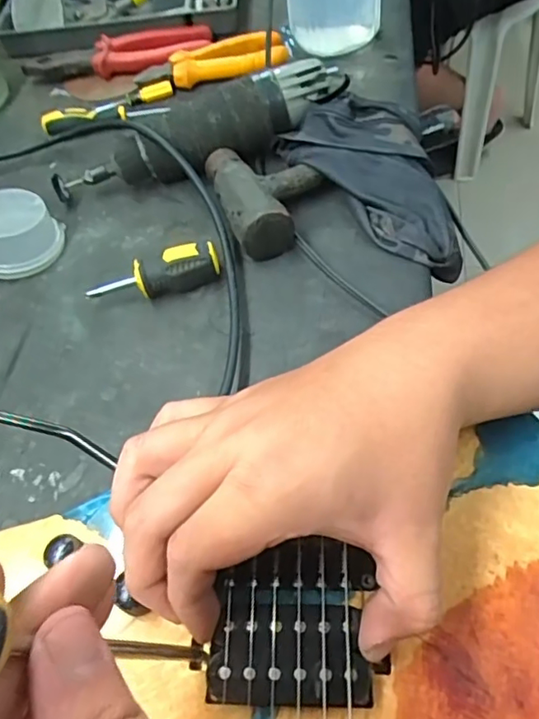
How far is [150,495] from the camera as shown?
23.1 centimetres

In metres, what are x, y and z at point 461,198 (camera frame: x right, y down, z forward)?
(0.539, -0.451, 1.596)

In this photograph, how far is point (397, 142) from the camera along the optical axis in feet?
1.452

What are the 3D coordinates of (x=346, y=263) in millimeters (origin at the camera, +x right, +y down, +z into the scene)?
(57, -71, 421)

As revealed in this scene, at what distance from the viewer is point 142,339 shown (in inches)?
15.83

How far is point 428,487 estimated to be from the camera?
229 millimetres

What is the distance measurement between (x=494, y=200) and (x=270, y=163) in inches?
52.31

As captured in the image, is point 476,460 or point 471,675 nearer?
point 471,675

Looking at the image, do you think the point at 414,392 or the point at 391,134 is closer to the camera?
the point at 414,392

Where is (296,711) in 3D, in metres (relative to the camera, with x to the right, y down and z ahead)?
(0.011, 0.146, 0.236)

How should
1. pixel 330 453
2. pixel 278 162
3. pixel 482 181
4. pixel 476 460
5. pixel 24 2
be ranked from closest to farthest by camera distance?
pixel 330 453
pixel 476 460
pixel 278 162
pixel 24 2
pixel 482 181

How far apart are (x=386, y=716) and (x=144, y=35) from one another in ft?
2.165

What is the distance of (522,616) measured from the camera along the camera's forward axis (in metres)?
0.247

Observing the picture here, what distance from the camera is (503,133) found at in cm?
159.2

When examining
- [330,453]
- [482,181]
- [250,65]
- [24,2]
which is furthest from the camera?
[482,181]

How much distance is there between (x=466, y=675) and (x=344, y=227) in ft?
1.033

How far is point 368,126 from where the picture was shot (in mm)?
444

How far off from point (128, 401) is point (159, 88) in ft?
1.194

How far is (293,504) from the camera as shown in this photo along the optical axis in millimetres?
213

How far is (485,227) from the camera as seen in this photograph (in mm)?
1644

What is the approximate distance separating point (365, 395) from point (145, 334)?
0.702 ft

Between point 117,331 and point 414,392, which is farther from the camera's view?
point 117,331

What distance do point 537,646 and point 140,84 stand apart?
58.1 cm
